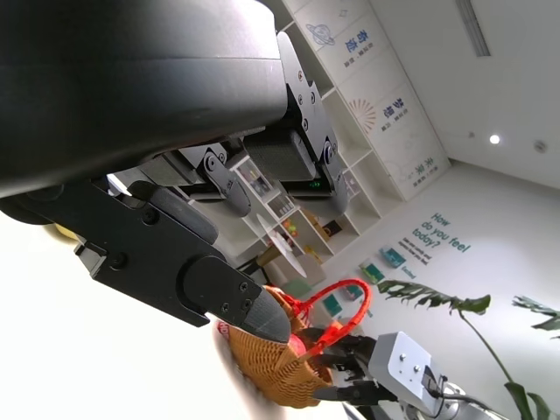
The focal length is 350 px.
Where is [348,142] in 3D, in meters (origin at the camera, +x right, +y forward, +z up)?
(0.773, 4.195, 0.823)

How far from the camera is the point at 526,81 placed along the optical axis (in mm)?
2505

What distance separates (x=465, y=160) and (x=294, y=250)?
2.180 metres

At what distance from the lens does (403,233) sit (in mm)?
3789

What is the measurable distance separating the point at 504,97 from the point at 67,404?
3.344 m

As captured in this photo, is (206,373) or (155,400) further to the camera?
(206,373)

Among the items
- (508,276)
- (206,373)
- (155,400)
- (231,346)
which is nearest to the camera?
(155,400)

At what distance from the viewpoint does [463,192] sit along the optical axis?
11.996 feet

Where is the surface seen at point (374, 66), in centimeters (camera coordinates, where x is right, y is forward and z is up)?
(93.4, 357.5, 149.5)

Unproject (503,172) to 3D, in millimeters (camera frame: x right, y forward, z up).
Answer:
(2176, 3420, 372)

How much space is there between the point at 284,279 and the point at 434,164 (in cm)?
230.0

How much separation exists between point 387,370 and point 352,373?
171 millimetres

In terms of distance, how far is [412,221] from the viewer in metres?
3.834

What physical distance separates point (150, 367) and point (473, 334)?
112.23 inches

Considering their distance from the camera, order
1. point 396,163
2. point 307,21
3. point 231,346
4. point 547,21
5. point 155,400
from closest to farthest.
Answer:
1. point 155,400
2. point 231,346
3. point 547,21
4. point 307,21
5. point 396,163

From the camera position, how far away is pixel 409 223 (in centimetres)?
383.1

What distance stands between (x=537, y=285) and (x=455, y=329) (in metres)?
0.677

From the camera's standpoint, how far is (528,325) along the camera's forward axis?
2.410 metres

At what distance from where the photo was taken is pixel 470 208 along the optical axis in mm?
3460

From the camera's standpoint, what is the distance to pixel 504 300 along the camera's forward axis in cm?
262.7

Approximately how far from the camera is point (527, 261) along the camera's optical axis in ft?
8.969

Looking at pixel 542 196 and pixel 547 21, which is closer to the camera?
pixel 547 21

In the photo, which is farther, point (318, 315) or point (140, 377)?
point (318, 315)
